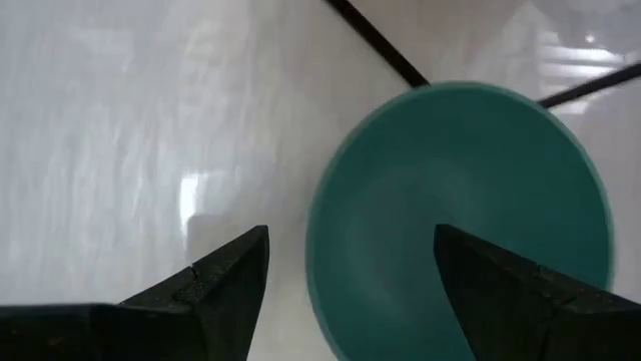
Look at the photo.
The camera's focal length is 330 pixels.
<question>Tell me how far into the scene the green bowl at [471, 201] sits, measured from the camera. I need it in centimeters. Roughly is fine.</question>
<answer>21 cm, roughly.</answer>
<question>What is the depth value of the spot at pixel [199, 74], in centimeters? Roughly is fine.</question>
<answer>That's 20 cm.</answer>
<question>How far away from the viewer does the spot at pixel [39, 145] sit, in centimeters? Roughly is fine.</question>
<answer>Maybe 18 cm.</answer>
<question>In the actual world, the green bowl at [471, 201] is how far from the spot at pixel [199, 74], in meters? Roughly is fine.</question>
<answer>That's roughly 0.19 m.</answer>
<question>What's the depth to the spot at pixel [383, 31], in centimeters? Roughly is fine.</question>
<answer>Estimated at 22 cm.</answer>
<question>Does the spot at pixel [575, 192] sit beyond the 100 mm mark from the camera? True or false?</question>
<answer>true</answer>
